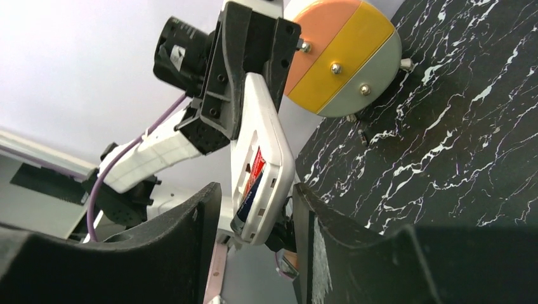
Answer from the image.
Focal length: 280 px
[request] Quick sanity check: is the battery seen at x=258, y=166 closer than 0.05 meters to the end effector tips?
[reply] yes
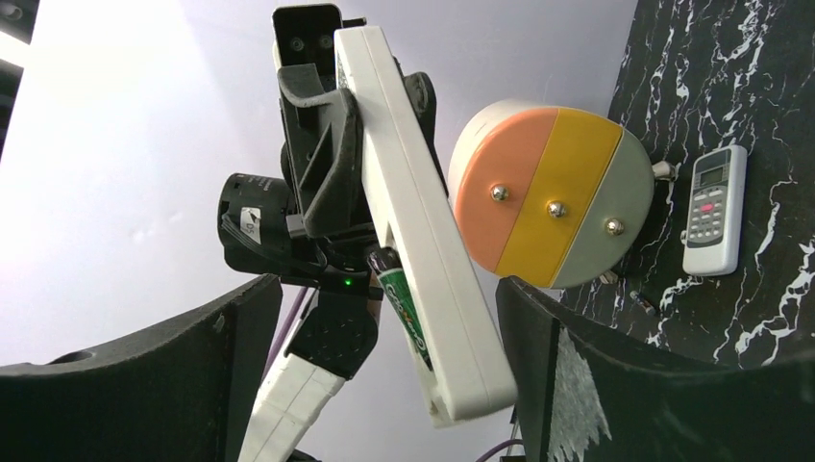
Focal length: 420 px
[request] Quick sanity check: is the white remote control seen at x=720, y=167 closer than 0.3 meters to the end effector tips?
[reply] no
